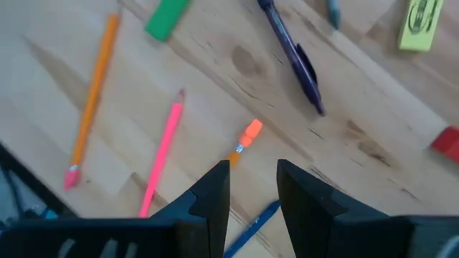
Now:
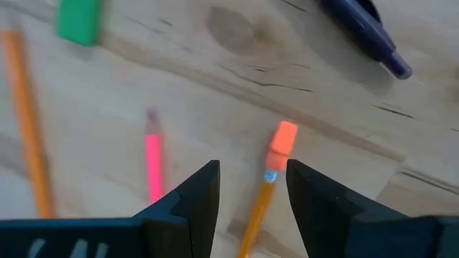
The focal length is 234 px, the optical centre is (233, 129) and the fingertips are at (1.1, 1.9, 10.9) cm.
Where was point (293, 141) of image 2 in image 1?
[257, 132]
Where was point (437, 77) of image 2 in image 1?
[338, 121]
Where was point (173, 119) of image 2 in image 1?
[193, 98]
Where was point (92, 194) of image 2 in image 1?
[121, 130]
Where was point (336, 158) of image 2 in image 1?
[278, 149]
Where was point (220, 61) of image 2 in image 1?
[232, 75]
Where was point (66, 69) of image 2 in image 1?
[139, 50]
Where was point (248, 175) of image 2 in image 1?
[225, 145]
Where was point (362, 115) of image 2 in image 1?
[298, 129]
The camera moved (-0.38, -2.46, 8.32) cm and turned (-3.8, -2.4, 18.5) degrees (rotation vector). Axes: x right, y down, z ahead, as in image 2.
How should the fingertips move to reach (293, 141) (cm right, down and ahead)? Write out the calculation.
Match in image 1: (257, 132)
Lens distortion: small
With the camera's turn undone = (257, 132) rotated by (3.8, 2.4, -18.5) degrees = (264, 107)
Parallax in y = 107 - 141 = -34 px
Pixels from centre = 107 - 129 = -22 px
Depth = (focal length · move down - pixels from centre · move ahead) / parallax = (234 · (-2.46) - (-22) · 8.32) / (-34) = (-575.64 - (-183.04)) / (-34) = -392.6 / (-34) = 11.5 cm
Right of the camera = (x - centre x) · depth / focal length = (293 - 233) · 11.5 / 234 = 2.9 cm
Down from the camera = (y - centre y) · depth / focal length = (141 - 129) · 11.5 / 234 = 0.6 cm
Offset = (right, down, depth) - fingertips = (2.9, 0.6, 11.5) - (1.1, 1.9, 10.9) = (1.8, -1.3, 0.6) cm
Between the fingers? maybe
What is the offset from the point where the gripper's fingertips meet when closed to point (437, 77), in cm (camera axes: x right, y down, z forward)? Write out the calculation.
Match in image 1: (338, 121)
Lens distortion: small
With the camera's turn undone = (338, 121) rotated by (3.8, 2.4, -18.5) degrees = (340, 70)
Parallax in x = 340 - 437 = -97 px
Pixels from centre = 340 - 233 = 107 px
Depth = (focal length · move right - pixels from centre · move ahead) / parallax = (234 · (-0.38) - 107 · 8.32) / (-97) = (-88.92 - 890.24) / (-97) = -979.16 / (-97) = 10.1 cm
Right of the camera = (x - centre x) · depth / focal length = (437 - 233) · 10.1 / 234 = 8.8 cm
Down from the camera = (y - centre y) · depth / focal length = (77 - 129) · 10.1 / 234 = -2.2 cm
Offset = (right, down, depth) - fingertips = (8.8, -2.2, 10.1) - (1.1, 1.9, 10.9) = (7.7, -4.1, -0.8) cm
Between the fingers? no
